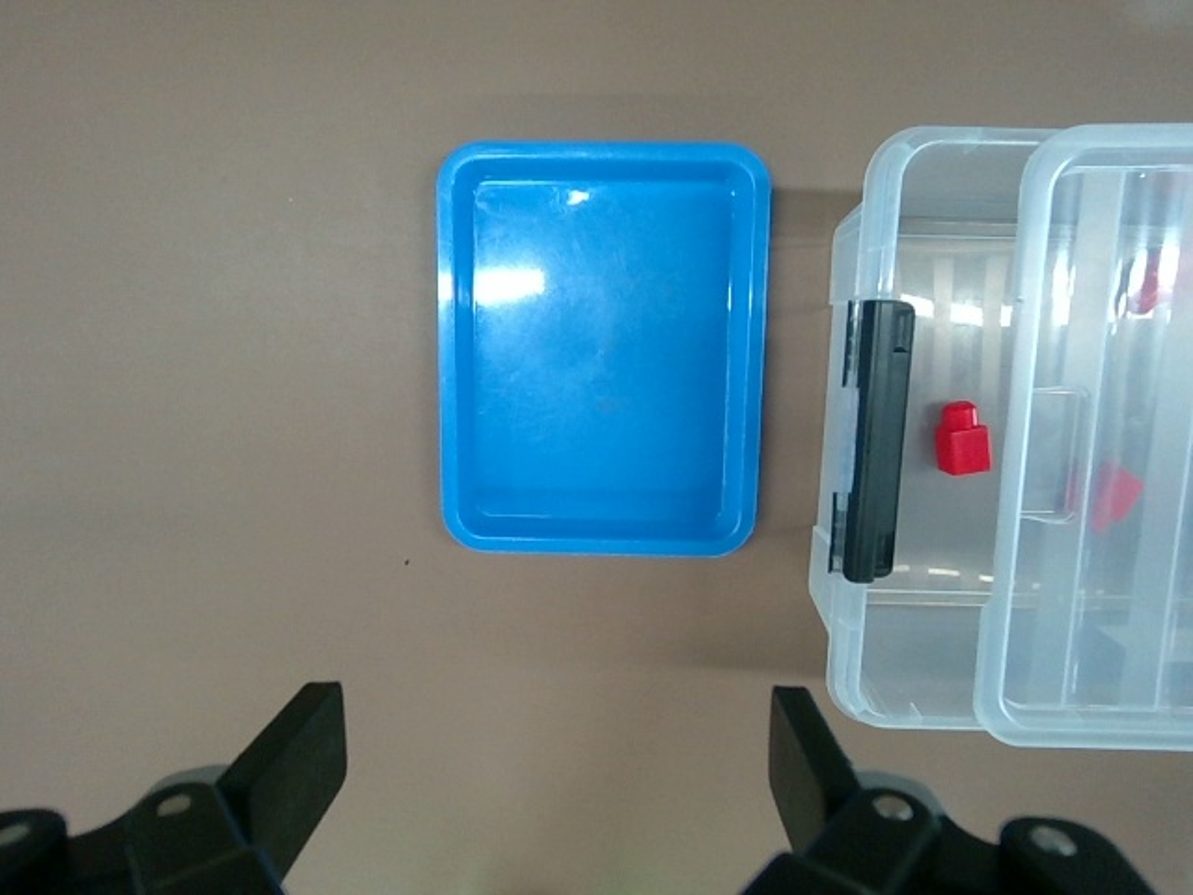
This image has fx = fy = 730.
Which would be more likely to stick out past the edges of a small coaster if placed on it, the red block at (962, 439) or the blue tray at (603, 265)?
The blue tray.

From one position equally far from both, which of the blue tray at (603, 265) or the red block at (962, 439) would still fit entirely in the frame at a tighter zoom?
The red block.

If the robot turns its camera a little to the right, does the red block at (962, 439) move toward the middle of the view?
Yes.

